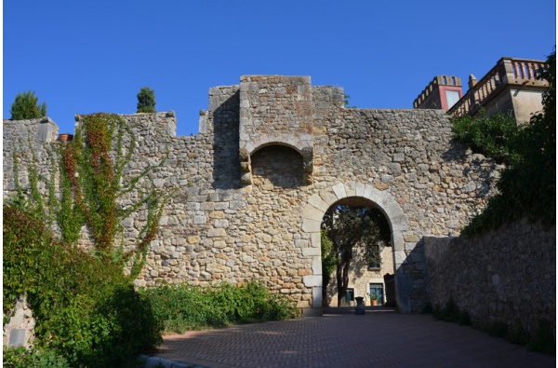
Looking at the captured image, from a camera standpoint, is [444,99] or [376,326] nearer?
[376,326]

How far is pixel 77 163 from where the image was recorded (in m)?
11.0

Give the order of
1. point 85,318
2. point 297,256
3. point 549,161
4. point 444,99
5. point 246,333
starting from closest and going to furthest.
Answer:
point 549,161 → point 85,318 → point 246,333 → point 297,256 → point 444,99

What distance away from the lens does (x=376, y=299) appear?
965 inches

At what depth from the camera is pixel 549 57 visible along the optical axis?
14.9 ft

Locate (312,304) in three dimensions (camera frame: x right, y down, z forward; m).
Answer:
(0.78, 2.82, 9.92)

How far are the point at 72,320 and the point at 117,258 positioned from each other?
5183mm

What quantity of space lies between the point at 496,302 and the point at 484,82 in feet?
26.3

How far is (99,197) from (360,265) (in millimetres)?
18340

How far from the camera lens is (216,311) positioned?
911 cm

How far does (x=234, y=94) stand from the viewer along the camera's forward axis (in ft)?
37.5

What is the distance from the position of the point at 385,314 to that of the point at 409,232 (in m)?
2.07

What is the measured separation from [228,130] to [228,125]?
155 mm

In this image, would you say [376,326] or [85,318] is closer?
[85,318]

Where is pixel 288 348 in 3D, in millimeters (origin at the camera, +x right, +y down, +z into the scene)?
(132, 2227, 5719)

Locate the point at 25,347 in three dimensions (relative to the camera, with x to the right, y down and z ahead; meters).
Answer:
(-3.07, 1.97, 5.12)

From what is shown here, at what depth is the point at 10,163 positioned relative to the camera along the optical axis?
37.4 ft

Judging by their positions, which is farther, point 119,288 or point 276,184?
point 276,184

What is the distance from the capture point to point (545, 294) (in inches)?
183

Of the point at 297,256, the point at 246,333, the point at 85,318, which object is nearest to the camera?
the point at 85,318

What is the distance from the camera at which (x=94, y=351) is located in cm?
512

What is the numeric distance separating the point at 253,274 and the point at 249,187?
2152 mm

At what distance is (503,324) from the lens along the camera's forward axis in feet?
18.8
